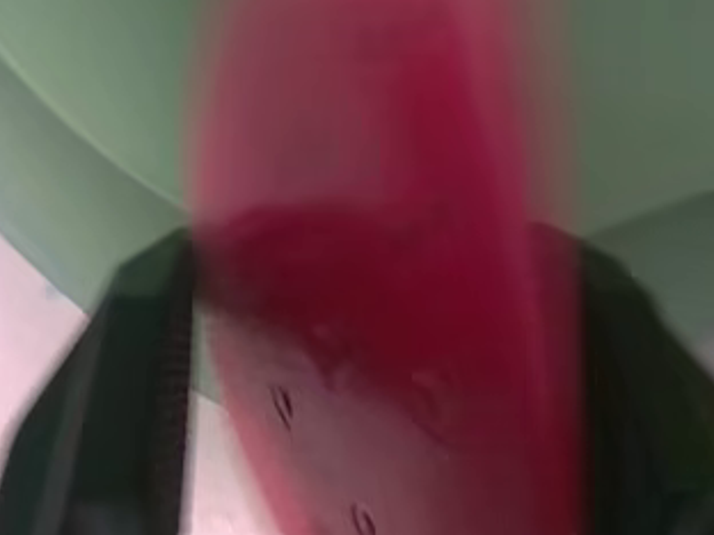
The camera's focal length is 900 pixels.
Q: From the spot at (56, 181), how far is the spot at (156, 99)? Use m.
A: That's roughly 0.022 metres.
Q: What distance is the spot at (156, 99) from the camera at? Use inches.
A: 5.4 inches.
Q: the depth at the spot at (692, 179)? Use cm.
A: Looks like 15.7 centimetres.
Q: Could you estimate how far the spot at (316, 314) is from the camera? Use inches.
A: About 4.5 inches from the camera.
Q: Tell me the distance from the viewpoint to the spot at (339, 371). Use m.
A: Looks like 0.116 metres.
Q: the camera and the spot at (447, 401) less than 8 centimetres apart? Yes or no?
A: no
